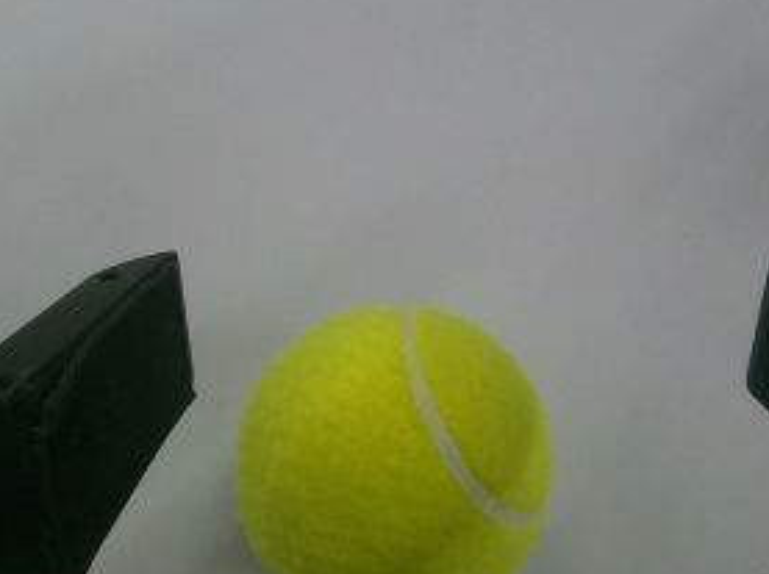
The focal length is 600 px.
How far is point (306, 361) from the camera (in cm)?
11.5
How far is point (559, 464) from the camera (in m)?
0.175
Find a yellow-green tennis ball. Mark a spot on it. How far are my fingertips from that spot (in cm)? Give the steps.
Where the fingertips would meet: at (459, 280), depth ~ 11.2 cm
Yellow-green tennis ball: at (395, 442), depth ~ 10.2 cm
Forward = object depth - fingertip depth = 10.2 - 11.2 = -1.0 cm
Right of the fingertips ~ -1.2 cm
Down from the fingertips ~ 2.7 cm
Distance = sqrt(forward**2 + right**2 + down**2) = sqrt((-1.0)**2 + (-1.2)**2 + 2.7**2) = 3.1 cm
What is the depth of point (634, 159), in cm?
23.5
